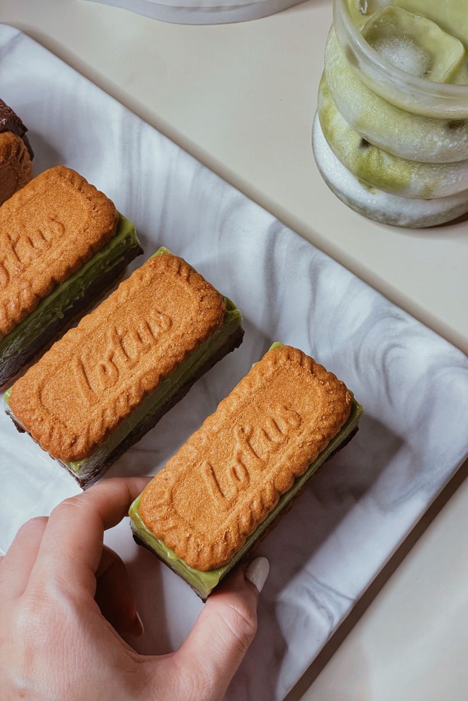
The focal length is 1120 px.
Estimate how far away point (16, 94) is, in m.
0.32
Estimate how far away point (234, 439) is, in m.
0.26
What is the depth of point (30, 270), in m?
0.28
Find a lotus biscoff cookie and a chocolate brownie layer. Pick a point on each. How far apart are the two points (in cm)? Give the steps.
Lotus biscoff cookie: pixel (243, 466), depth: about 25.9 cm
Chocolate brownie layer: pixel (154, 416), depth: about 28.6 cm
Difference across the image: about 2.5 cm
Depth difference = 28.6 - 25.9 = 2.7 cm
Straight-line distance = sqrt(difference across the image^2 + depth difference^2) = sqrt(2.5^2 + 2.7^2) = 3.7 cm
